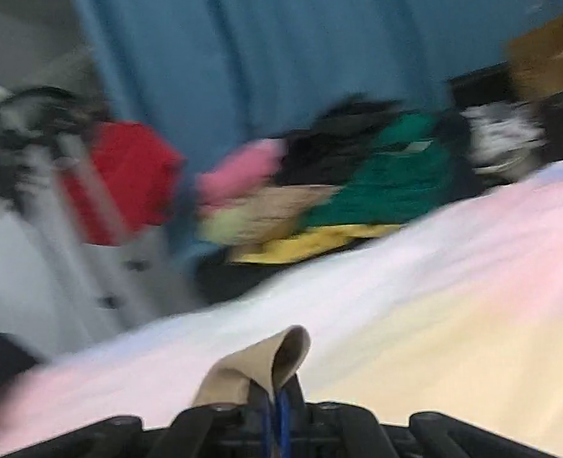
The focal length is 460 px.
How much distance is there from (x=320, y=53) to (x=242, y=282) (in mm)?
761

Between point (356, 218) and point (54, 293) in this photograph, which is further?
point (54, 293)

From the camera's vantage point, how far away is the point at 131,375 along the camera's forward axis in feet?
1.399

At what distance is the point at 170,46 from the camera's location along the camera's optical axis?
4.292ft

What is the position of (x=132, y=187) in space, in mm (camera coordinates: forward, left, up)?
(1123, 374, 111)

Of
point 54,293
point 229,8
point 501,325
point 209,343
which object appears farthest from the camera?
point 54,293

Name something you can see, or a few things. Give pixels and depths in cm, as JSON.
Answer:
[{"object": "red garment", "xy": [124, 182], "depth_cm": 111.9}]

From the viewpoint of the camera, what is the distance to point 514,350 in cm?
28.0

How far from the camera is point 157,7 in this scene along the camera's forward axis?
50.14 inches

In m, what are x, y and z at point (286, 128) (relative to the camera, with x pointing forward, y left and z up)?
(1.407, -0.015, 0.310)

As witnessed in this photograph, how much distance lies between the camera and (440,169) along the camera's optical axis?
955 millimetres

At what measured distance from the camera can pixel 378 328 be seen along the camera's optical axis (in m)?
0.336

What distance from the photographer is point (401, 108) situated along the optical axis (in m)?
1.396

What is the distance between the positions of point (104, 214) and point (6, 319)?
98.3cm

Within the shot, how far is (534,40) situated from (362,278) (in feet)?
3.752

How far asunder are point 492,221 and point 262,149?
38.51 inches

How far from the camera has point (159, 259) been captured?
1288 millimetres

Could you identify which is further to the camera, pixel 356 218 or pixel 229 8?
pixel 229 8
